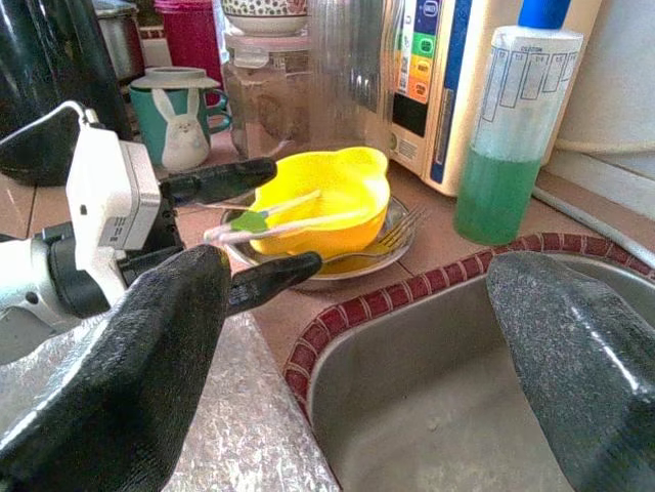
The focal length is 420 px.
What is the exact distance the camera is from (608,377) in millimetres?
62

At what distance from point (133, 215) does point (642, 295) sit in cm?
40.3

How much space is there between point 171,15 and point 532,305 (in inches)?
28.62

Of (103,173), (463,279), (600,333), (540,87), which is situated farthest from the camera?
(463,279)

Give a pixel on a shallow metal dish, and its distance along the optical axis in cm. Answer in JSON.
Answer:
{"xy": [353, 269], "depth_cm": 31.2}

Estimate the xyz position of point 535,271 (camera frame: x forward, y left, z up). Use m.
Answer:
(0.083, -0.042, -0.007)

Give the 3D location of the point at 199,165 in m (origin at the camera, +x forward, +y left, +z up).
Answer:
(0.507, 0.160, 0.091)

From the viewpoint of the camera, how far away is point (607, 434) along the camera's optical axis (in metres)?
0.06

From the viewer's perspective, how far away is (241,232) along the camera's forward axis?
0.902 ft

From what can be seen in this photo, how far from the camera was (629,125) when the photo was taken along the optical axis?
40.9cm

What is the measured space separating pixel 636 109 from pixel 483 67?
191 millimetres

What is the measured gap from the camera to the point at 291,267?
0.25 meters

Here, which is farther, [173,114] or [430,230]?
[173,114]

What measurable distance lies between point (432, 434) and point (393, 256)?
19.4cm

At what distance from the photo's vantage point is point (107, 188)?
174 millimetres

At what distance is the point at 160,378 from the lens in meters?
0.06

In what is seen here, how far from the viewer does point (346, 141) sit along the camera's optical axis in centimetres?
45.5

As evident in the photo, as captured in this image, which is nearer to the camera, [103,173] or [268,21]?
[103,173]
